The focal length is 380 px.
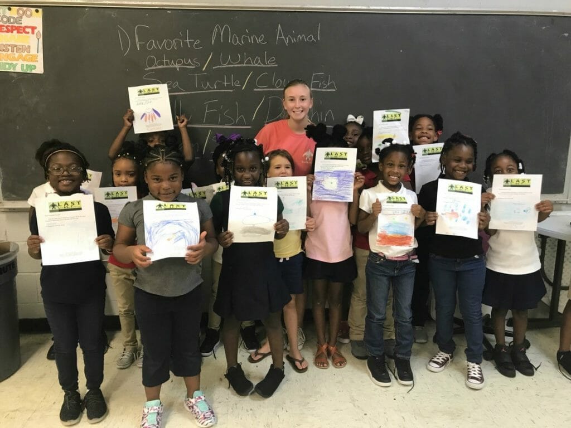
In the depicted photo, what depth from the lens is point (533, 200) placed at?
2.10 metres

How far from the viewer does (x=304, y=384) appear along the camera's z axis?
2227 millimetres

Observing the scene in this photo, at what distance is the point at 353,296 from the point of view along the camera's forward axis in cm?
251

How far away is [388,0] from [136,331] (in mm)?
2927

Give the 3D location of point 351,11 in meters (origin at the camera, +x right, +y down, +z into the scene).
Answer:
(0.44, -1.36, 2.58)

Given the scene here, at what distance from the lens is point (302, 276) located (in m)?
2.31

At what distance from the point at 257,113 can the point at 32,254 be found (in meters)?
1.60

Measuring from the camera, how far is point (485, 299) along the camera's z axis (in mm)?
2320

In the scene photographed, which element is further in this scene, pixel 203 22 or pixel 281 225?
pixel 203 22

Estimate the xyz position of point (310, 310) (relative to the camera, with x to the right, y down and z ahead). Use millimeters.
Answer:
(193, 738, 2928)

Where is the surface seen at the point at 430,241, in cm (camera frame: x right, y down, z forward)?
(85, 16, 225)

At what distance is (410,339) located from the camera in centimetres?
222

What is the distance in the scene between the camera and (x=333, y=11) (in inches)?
101

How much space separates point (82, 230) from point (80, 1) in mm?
1619

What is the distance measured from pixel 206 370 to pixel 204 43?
2.11 metres

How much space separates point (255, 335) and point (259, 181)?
48.3 inches

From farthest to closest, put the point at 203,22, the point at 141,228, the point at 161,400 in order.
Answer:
the point at 203,22 → the point at 161,400 → the point at 141,228

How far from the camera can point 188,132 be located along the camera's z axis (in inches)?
104

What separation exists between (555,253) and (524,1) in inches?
72.5

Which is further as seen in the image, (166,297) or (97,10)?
(97,10)

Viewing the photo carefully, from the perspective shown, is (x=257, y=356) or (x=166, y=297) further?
(x=257, y=356)

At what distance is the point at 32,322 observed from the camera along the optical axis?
2836 millimetres

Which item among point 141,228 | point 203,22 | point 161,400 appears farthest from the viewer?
point 203,22
